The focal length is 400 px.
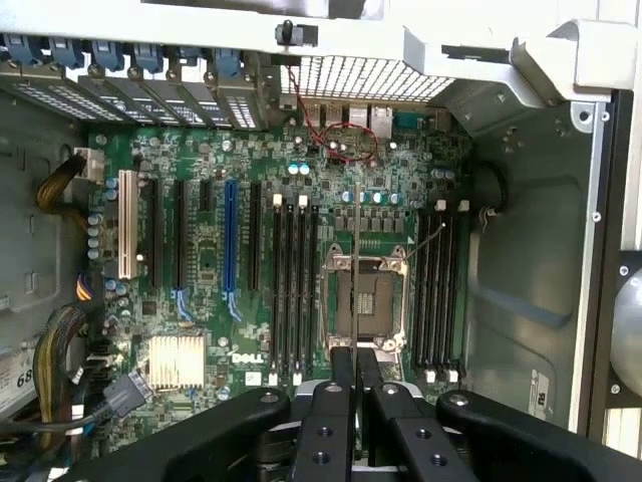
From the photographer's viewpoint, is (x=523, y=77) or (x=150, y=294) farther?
(x=150, y=294)

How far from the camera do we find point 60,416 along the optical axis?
266 millimetres

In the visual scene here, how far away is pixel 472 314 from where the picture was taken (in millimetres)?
347

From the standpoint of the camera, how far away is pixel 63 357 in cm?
25.5

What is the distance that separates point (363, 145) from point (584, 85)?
170mm

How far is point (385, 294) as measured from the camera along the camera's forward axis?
1.139 ft

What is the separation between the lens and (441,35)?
0.203 metres

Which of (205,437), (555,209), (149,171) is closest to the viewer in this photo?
(205,437)

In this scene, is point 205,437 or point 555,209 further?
point 555,209

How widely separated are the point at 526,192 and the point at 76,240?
34.6 centimetres

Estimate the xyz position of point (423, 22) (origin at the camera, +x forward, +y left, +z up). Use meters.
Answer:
(0.354, -0.094, 0.202)

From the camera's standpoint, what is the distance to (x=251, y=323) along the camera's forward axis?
339 mm

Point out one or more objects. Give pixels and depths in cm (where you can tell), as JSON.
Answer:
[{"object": "finned silver heatsink", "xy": [177, 362], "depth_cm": 33.5}, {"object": "processor socket", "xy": [363, 302]}]

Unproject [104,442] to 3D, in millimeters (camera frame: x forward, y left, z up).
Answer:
(333, 184, -168)

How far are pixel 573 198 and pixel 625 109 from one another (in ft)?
0.163

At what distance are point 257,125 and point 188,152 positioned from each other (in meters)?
0.064

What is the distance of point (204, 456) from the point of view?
83 mm

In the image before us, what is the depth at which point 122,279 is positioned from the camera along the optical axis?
0.328 m
